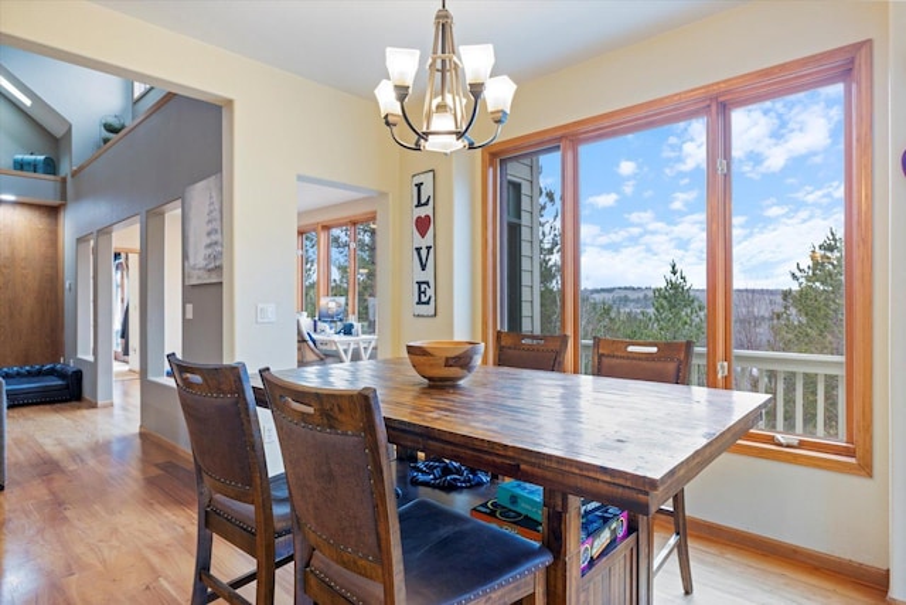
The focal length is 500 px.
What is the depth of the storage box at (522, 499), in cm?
156.8
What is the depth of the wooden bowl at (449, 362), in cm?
178.0
